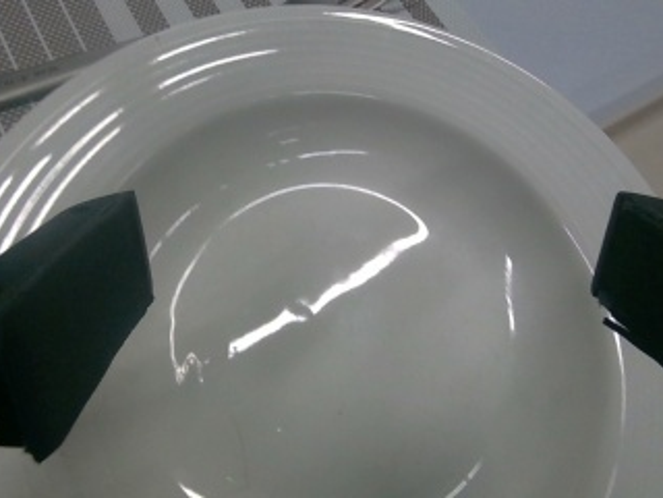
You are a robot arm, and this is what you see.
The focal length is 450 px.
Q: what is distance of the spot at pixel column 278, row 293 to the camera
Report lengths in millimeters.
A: about 150 millimeters
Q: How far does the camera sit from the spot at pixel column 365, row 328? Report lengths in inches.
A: about 5.9 inches
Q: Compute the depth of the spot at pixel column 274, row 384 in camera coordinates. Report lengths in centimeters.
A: about 14.0 centimeters
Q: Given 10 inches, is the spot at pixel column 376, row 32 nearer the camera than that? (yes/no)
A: yes
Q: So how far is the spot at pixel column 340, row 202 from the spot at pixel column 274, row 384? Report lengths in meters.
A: about 0.067 meters
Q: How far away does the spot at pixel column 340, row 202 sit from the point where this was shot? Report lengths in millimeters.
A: about 163 millimeters
